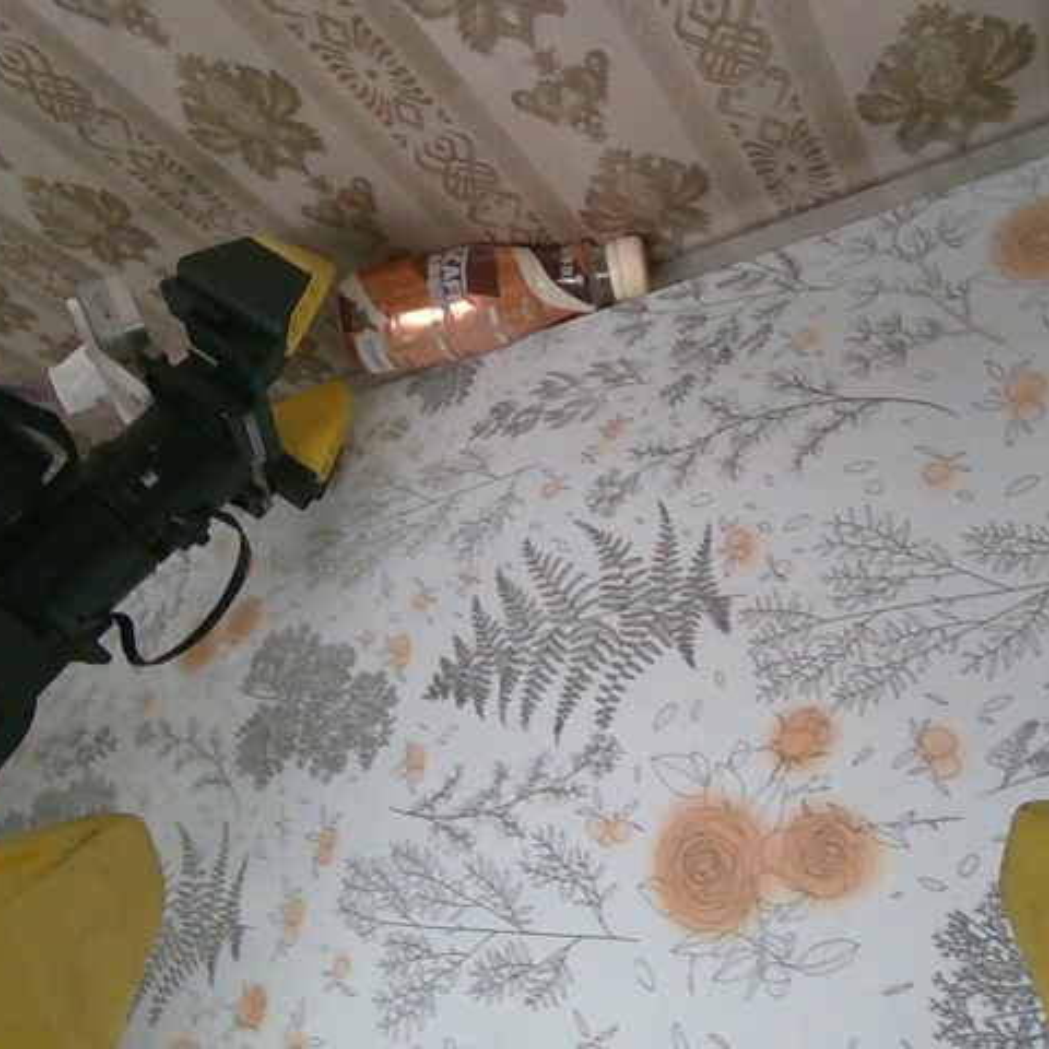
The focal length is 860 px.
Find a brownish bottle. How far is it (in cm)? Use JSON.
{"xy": [420, 311], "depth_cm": 44.2}
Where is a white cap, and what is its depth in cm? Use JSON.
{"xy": [630, 274], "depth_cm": 43.3}
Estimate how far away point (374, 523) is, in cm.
48.1
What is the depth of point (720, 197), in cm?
41.9
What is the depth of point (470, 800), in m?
0.369
